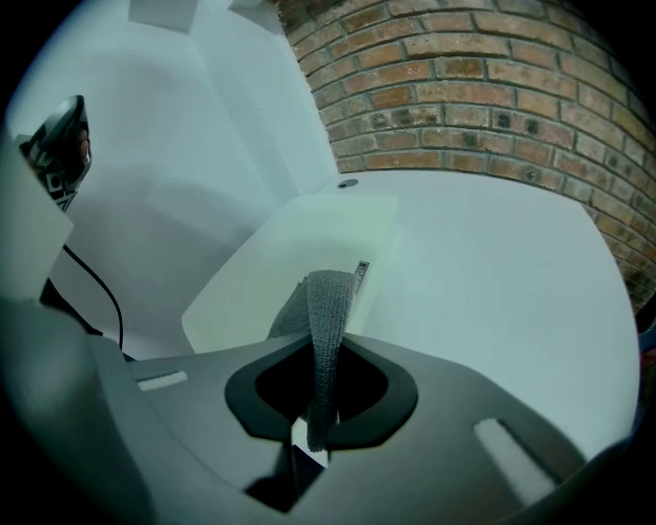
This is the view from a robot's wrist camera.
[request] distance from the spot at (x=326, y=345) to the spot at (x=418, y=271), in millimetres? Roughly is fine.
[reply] Around 173 millimetres, point to point.
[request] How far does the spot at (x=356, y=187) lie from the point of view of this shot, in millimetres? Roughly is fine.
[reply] I'd say 419 millimetres.
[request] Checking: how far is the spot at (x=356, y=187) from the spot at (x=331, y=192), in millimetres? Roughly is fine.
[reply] Approximately 77 millimetres.
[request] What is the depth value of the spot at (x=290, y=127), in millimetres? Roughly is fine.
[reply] The depth is 359 millimetres.
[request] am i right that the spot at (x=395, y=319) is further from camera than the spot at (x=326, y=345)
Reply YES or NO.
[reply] YES
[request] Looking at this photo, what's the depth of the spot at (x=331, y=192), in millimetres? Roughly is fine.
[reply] That's 451 millimetres.
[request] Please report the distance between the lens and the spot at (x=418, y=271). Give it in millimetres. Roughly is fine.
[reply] Around 198 millimetres.
